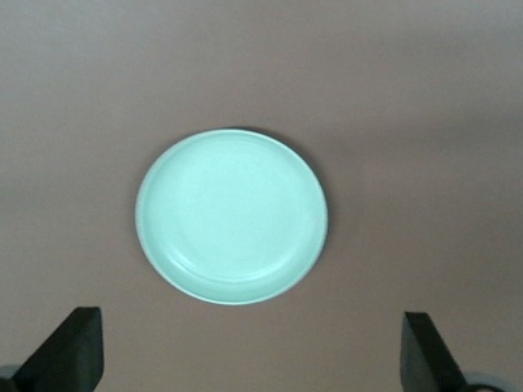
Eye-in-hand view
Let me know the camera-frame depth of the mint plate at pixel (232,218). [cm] approx. 55.9 cm
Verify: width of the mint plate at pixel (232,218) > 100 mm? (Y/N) Y
